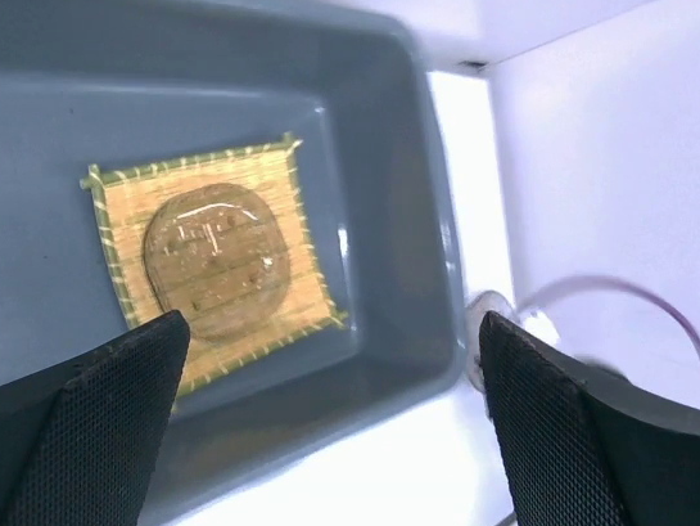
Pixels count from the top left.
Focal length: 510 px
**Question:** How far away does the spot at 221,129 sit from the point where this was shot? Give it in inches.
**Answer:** 20.3 in.

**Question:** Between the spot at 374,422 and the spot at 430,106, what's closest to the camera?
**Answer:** The spot at 374,422.

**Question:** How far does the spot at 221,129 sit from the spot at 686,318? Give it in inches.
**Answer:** 25.1 in.

